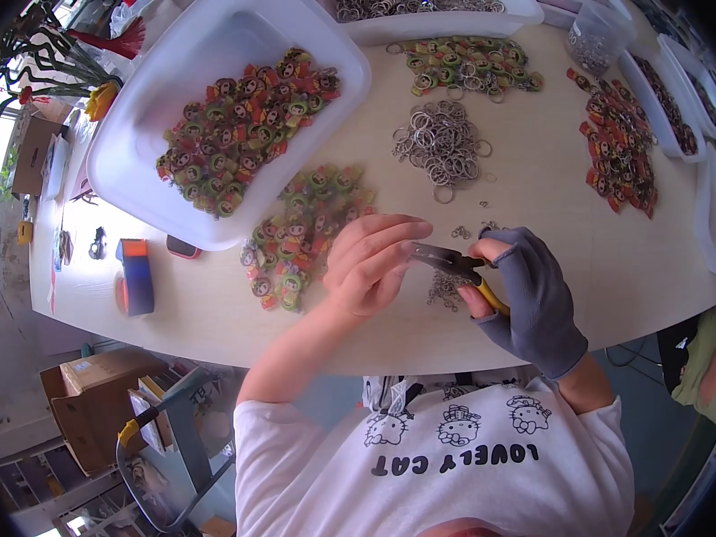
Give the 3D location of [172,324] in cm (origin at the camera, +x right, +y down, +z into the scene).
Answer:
(-33.8, 10.3, 41.5)

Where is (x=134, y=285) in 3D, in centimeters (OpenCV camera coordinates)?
(-42.1, 3.2, 39.3)

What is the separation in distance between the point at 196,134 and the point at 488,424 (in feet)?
1.579

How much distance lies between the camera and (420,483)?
173mm

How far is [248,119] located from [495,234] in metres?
0.327

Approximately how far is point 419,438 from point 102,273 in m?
0.787

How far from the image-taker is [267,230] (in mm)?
346

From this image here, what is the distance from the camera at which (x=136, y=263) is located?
0.398m

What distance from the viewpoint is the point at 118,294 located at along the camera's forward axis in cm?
40.7

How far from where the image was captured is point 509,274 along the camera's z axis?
16.4cm

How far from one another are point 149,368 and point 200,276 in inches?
40.44

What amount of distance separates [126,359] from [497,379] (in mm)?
1552

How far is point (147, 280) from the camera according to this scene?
0.417m

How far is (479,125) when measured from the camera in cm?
29.3

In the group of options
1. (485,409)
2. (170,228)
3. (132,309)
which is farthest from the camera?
(132,309)

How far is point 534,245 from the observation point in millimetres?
174

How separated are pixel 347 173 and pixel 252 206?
138 mm

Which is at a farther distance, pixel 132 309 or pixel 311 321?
pixel 132 309

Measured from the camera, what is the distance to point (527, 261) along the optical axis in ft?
0.553

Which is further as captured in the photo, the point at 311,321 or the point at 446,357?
the point at 446,357

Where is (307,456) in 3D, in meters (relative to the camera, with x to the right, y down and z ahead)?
(-0.054, 0.205, 0.244)

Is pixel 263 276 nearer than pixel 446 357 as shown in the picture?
No

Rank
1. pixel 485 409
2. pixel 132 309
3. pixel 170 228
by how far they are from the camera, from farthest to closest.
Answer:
pixel 132 309, pixel 170 228, pixel 485 409
